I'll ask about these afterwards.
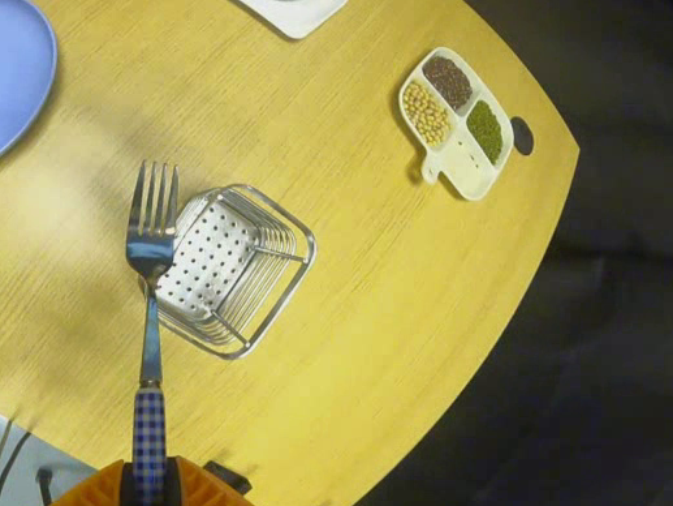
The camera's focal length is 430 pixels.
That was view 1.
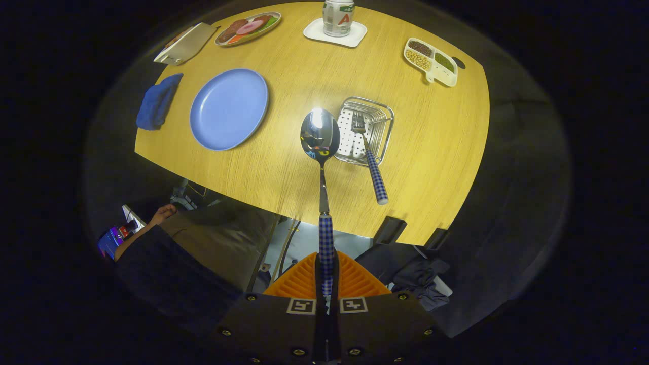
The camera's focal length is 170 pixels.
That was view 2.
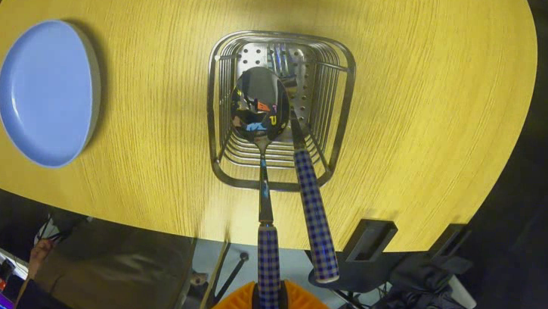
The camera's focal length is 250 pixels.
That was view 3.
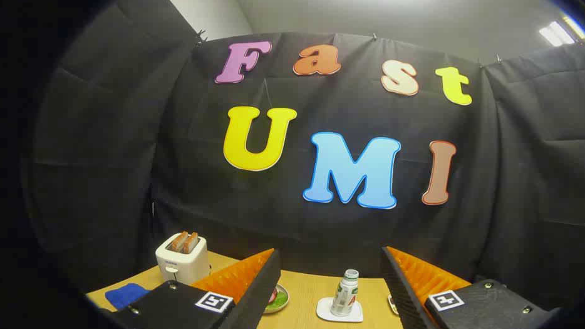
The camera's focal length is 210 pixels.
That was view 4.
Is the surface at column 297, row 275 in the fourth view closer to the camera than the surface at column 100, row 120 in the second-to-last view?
nope
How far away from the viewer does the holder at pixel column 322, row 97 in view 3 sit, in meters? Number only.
0.225
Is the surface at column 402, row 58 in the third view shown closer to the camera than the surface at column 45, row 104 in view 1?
yep
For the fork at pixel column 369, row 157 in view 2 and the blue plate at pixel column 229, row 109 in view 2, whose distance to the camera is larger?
blue plate
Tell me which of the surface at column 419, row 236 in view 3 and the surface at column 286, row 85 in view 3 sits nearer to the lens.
surface at column 286, row 85 in view 3
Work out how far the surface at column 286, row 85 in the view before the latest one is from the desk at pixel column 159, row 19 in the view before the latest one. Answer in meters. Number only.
0.148
